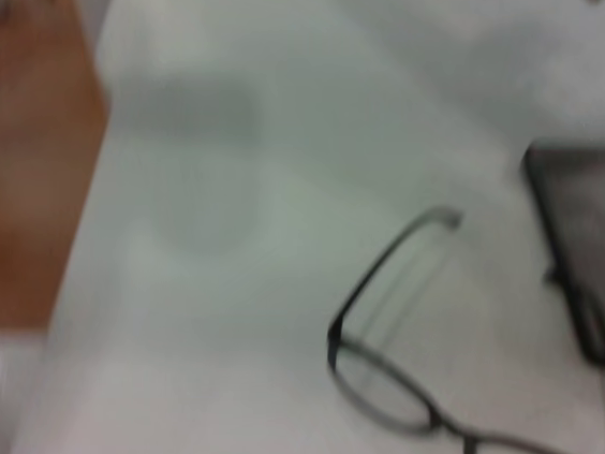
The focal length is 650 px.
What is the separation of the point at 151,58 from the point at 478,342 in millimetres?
303

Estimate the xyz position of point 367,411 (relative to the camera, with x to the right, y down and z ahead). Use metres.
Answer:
(0.035, 0.099, 0.350)

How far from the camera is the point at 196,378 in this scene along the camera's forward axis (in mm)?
350

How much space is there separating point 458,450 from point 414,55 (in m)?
0.302

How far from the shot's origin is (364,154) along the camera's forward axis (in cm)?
44.7

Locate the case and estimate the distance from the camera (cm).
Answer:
[583, 238], 42.4 cm

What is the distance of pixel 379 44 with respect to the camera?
515 mm

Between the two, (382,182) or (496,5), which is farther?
(496,5)

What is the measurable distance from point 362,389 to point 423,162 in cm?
16.9

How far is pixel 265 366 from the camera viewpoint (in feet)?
1.173

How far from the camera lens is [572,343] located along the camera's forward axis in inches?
15.22

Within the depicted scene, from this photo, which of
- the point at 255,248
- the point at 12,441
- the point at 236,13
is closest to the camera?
the point at 12,441

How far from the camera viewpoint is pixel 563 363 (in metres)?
0.379

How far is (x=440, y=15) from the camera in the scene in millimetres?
543

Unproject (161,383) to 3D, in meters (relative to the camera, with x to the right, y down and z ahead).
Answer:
(-0.075, 0.083, 0.346)

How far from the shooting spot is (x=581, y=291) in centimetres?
40.2

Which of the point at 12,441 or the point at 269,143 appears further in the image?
the point at 269,143

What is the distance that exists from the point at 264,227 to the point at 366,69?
0.549 feet

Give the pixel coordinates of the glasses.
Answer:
[395, 399]
